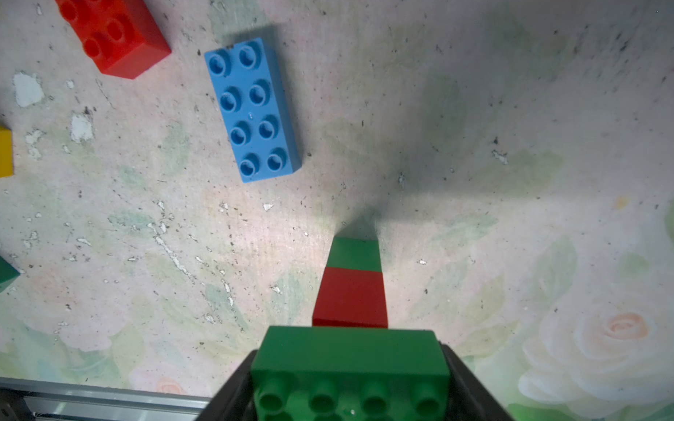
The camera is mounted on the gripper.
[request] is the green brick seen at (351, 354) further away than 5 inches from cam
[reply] no
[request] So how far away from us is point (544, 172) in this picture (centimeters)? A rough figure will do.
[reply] 15 centimeters
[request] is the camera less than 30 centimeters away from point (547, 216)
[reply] yes
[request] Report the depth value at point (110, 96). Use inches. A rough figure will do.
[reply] 6 inches
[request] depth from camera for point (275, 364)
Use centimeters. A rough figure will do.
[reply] 7 centimeters
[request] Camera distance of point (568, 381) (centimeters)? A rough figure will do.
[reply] 19 centimeters
